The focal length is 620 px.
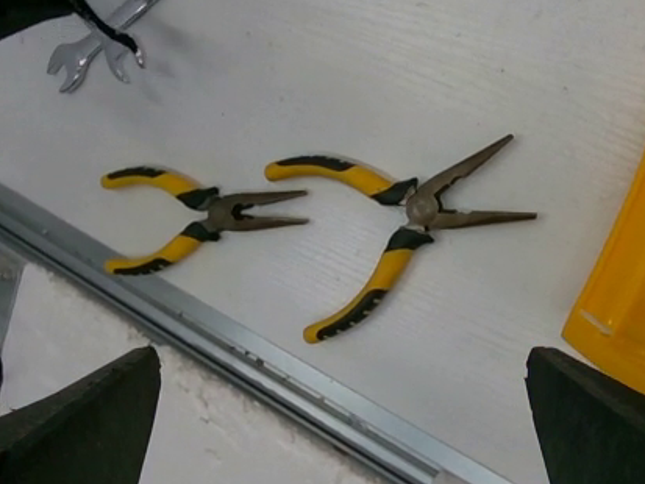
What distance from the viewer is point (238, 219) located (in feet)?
1.280

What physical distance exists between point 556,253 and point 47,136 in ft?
1.261

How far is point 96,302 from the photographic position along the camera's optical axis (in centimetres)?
45.5

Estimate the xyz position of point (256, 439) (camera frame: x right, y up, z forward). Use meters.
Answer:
(-0.041, -0.125, 0.386)

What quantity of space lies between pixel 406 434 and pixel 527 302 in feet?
0.337

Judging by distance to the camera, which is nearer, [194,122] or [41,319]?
[194,122]

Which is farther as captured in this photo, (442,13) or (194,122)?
(194,122)

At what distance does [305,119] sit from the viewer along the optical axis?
37.5 cm

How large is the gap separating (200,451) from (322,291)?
142 mm

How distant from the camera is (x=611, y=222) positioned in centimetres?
29.4

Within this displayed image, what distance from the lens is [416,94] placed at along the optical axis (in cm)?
34.2

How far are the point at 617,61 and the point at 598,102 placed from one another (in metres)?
0.021

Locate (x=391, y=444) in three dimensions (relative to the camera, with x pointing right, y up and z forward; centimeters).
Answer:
(4.0, -11.7, 35.0)

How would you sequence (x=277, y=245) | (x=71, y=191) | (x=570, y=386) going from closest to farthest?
(x=570, y=386) → (x=277, y=245) → (x=71, y=191)

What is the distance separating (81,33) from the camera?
1.521 feet

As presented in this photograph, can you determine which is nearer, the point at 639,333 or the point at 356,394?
the point at 639,333

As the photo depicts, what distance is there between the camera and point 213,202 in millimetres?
397

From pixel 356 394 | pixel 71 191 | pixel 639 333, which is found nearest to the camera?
pixel 639 333

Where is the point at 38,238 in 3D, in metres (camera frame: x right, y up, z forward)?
(-0.223, 0.003, 0.491)

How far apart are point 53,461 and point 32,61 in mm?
469

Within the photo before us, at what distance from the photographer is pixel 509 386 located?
31.6cm

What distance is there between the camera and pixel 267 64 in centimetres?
38.8

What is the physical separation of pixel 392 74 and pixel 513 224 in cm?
10.9
